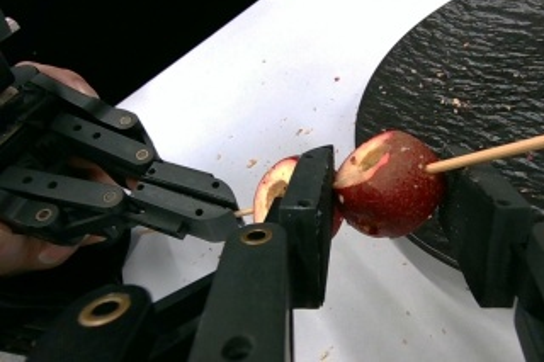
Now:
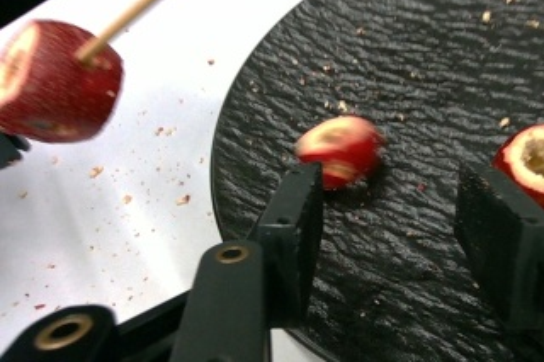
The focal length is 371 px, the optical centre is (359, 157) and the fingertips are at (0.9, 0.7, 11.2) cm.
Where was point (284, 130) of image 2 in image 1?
[410, 121]
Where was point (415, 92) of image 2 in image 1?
[519, 88]
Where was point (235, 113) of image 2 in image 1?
[370, 109]
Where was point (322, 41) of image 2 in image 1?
[434, 55]
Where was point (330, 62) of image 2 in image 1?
[442, 70]
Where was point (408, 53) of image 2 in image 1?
[510, 59]
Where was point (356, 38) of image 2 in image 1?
[463, 51]
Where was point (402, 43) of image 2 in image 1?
[503, 52]
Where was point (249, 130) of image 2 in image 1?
[381, 121]
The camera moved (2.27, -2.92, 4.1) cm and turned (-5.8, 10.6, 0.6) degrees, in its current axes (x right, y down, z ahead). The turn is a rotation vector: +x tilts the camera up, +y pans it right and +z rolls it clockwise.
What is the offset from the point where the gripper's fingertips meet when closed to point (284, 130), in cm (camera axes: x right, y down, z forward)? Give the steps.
In image 1: (410, 121)
Lens distortion: small
Corrected for the turn = (410, 121) rotated by (5.8, -10.6, -0.6) degrees = (341, 83)
Shift in x = 341 - 284 = 57 px
Pixels from centre = 341 - 359 = -18 px
Depth = (focal length * move right - pixels from centre * move ahead) / shift = (371 * 2.27 - (-18) * 4.1) / 57 = (842.17 - (-73.8)) / 57 = 915.97 / 57 = 16.1 cm
Right of the camera = (x - centre x) * depth / focal length = (284 - 359) * 16.1 / 371 = -3.3 cm
Down from the camera = (y - centre y) * depth / focal length = (130 - 157) * 16.1 / 371 = -1.2 cm
Offset = (right, down, depth) - fingertips = (-3.3, -1.2, 16.1) - (0.9, 0.7, 11.2) = (-4.2, -1.9, 4.9) cm
If I closed now, would that point be between the fingertips? no
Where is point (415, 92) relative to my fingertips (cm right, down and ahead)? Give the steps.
In image 1: (519, 88)
Lens distortion: small
Corrected for the turn = (519, 88) rotated by (5.8, -10.6, -0.6) degrees = (445, 52)
Shift in y = 52 - 92 = -40 px
Pixels from centre = 52 - 157 = -105 px
Depth = (focal length * move down - pixels from centre * move ahead) / shift = (371 * (-2.92) - (-105) * 4.1) / (-40) = (-1083.32 - (-430.5)) / (-40) = -652.82 / (-40) = 16.3 cm
Right of the camera = (x - centre x) * depth / focal length = (415 - 359) * 16.3 / 371 = 2.5 cm
Down from the camera = (y - centre y) * depth / focal length = (92 - 157) * 16.3 / 371 = -2.9 cm
Offset = (right, down, depth) - fingertips = (2.5, -2.9, 16.3) - (0.9, 0.7, 11.2) = (1.6, -3.6, 5.1) cm
If I closed now, would that point be between the fingertips? no
